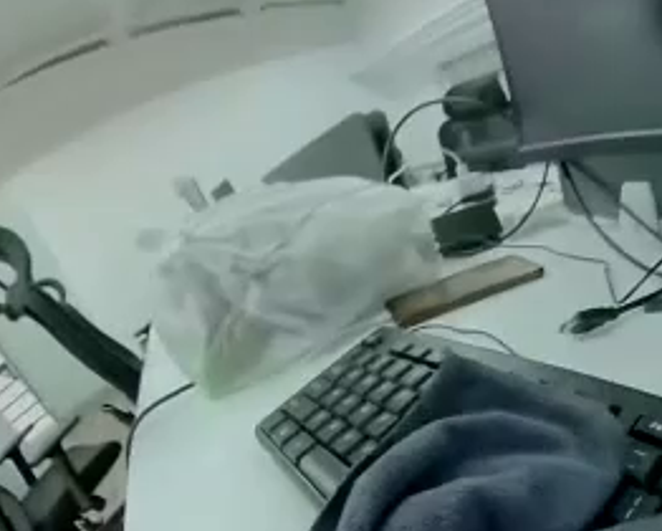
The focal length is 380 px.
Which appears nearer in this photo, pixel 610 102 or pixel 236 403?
pixel 610 102

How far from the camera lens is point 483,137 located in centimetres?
171.3

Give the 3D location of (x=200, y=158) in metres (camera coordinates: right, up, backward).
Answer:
(-1.324, 1.131, -4.200)

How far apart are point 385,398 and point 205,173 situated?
4323mm

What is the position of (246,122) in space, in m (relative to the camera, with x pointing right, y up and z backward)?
(-0.916, 1.549, -4.424)

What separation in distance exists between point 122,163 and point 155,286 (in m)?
4.079

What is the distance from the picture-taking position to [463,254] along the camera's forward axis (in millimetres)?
482

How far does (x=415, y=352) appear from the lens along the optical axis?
0.787 feet

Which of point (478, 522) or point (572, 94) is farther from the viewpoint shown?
point (572, 94)

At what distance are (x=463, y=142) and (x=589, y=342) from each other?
1.776 metres

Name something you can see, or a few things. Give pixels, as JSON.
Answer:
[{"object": "cloth", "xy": [501, 499]}]

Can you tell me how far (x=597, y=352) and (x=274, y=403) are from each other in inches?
9.98

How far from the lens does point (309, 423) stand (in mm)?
223

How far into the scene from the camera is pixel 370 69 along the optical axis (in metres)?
4.923

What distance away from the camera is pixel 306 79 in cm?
472.2

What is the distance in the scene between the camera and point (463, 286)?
36.6 centimetres

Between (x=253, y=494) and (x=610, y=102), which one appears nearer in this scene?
(x=253, y=494)

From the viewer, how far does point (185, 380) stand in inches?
18.65
